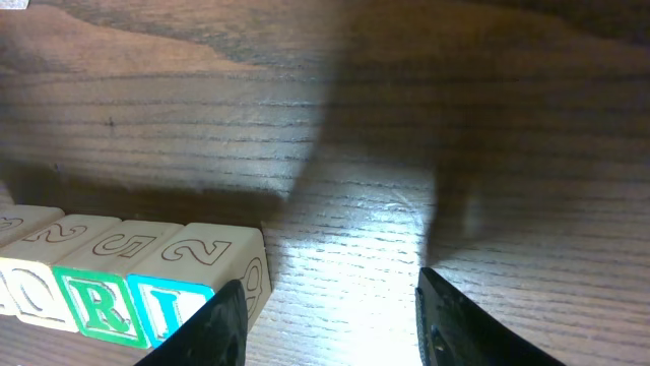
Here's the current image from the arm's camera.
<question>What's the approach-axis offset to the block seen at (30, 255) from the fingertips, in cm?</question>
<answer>For the fingertips to be even with the block seen at (30, 255), the arm must advance 1.5 centimeters.</answer>
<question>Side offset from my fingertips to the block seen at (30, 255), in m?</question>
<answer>For the fingers to line up with the block seen at (30, 255), the hand should shift 0.096 meters left.</answer>
